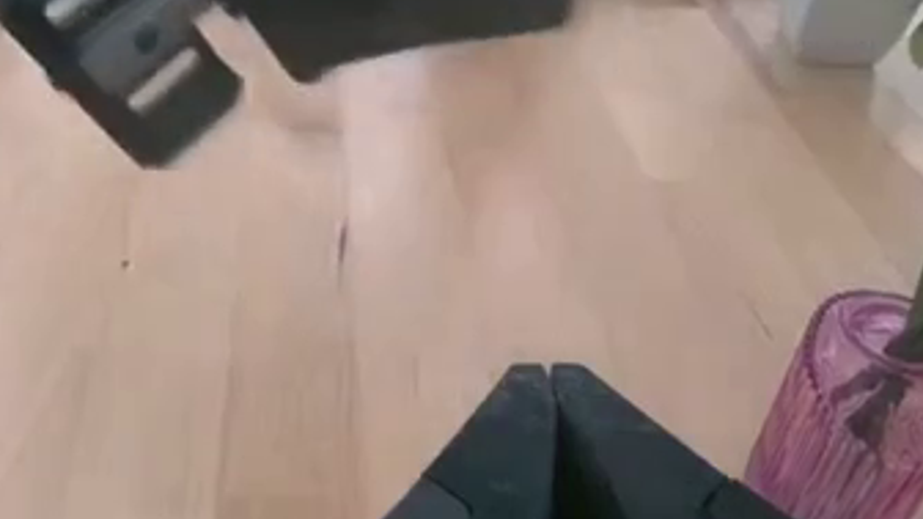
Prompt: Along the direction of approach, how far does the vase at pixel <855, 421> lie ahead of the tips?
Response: 107 millimeters or so.

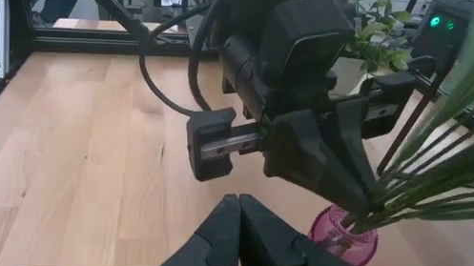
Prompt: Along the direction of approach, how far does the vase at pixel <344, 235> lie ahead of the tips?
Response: 84 millimeters or so.

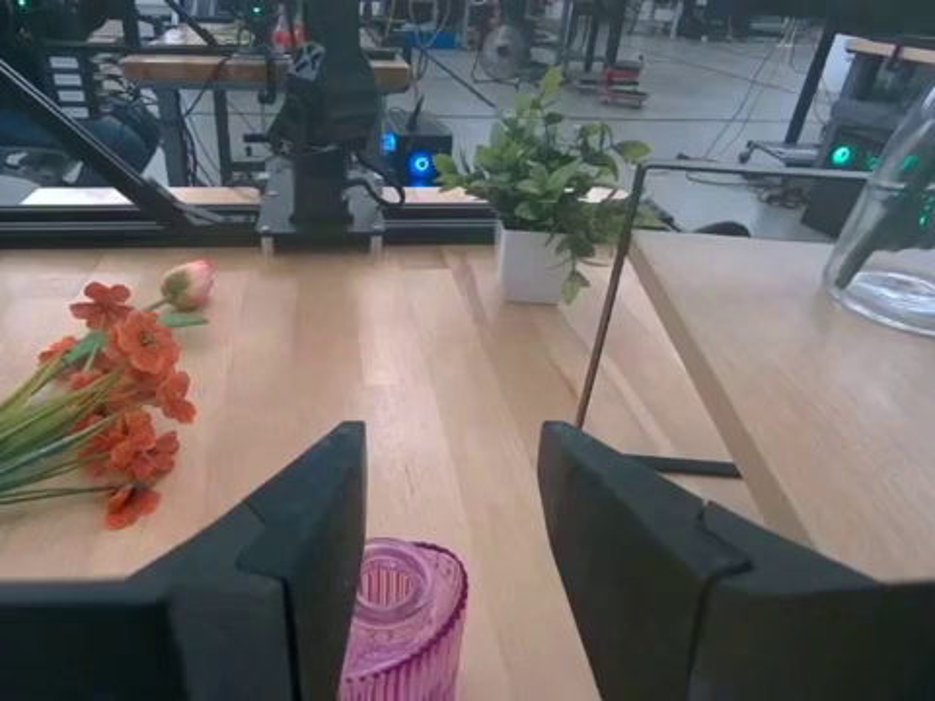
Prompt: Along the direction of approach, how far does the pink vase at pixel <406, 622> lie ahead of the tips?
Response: 64 millimeters or so.

